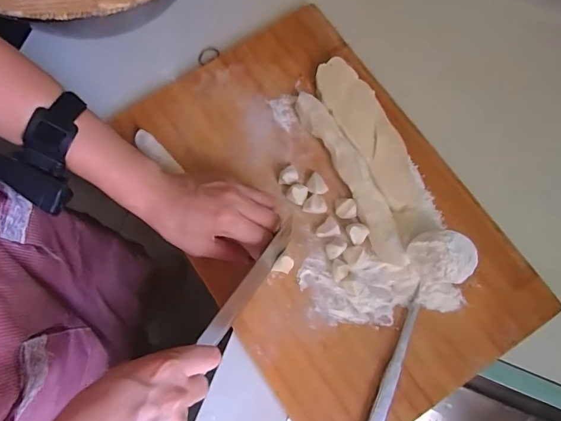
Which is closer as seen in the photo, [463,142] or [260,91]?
[260,91]

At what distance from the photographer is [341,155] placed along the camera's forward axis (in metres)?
0.46

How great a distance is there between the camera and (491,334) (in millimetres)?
436

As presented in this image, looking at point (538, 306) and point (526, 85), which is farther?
point (526, 85)

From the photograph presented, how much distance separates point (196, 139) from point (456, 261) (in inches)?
12.43

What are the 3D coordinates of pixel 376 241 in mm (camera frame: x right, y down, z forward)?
(104, 35, 454)

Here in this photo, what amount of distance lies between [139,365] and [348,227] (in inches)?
9.98

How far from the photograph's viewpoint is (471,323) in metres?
0.44

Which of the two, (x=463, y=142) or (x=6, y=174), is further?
(x=463, y=142)

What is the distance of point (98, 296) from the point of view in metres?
0.59

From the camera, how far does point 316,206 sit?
0.46 metres

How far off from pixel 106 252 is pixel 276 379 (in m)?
0.34

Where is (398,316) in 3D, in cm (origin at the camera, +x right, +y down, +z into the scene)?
(12.7, 11.5, 44.3)

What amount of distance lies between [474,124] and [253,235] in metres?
0.56

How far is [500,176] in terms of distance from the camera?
2.528 feet

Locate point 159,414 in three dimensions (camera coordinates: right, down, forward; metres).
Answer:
(-0.091, 0.153, 0.296)

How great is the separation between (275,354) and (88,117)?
11.68 inches

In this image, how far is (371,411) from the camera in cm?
41.4

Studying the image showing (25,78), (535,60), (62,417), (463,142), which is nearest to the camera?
(62,417)

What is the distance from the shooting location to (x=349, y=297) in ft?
1.46

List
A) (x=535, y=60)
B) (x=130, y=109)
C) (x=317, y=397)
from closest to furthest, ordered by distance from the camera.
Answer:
(x=317, y=397)
(x=130, y=109)
(x=535, y=60)

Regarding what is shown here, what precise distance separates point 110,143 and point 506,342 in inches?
17.68

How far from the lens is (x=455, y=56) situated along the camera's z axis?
0.71 m
